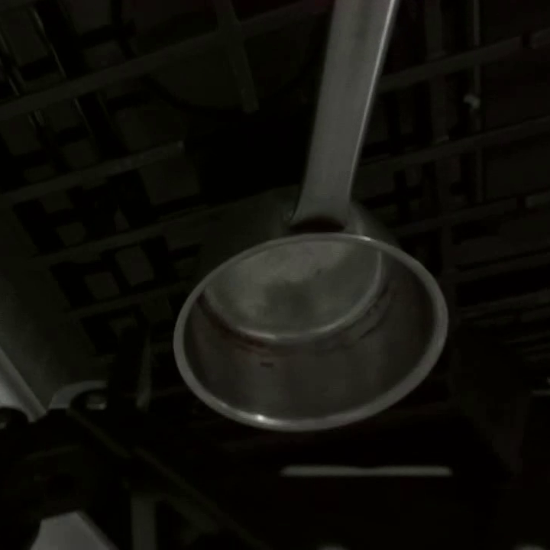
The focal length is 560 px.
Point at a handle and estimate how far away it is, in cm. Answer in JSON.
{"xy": [354, 29], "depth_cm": 20.2}
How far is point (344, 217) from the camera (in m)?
0.279
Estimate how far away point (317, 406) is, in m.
0.379
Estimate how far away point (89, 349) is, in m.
0.464
